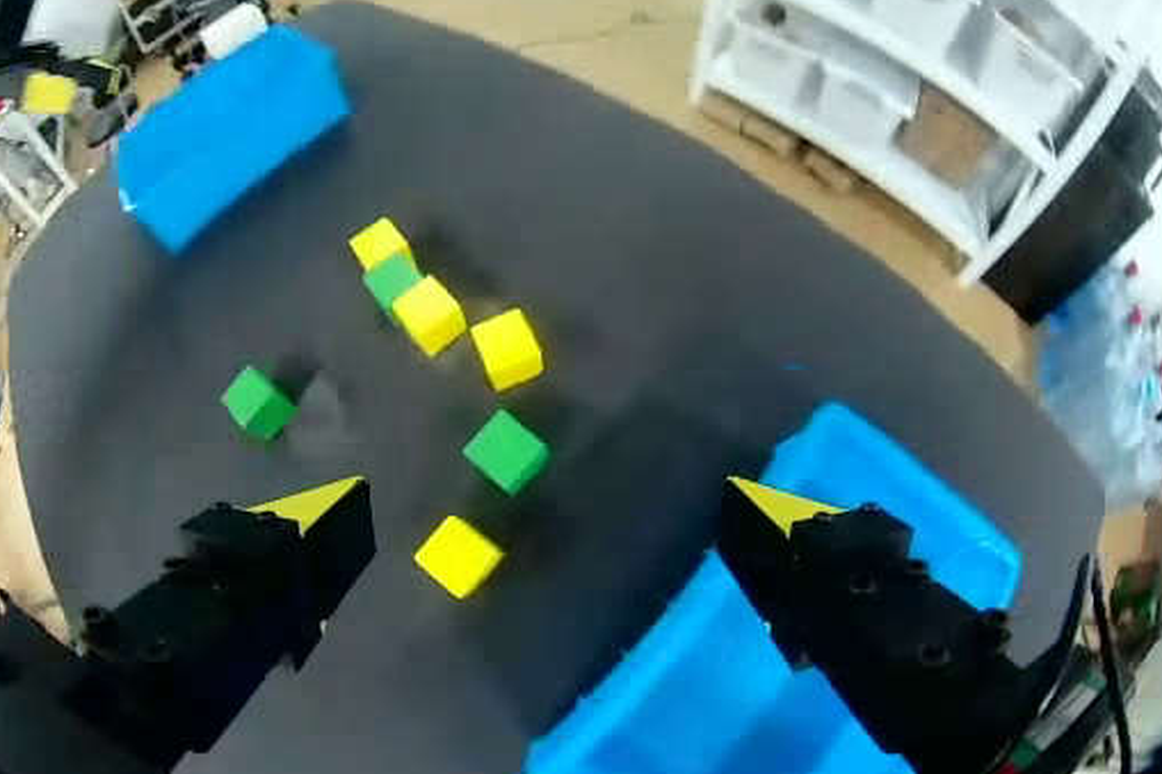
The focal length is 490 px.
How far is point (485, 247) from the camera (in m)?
0.32
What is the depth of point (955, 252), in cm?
115.7
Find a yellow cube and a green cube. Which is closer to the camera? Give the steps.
Yellow cube: pixel (460, 555), depth: about 20.1 cm
Green cube: pixel (505, 448), depth: about 22.8 cm
Depths: 20.1 < 22.8
Closer: yellow cube
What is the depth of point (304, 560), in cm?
6.8
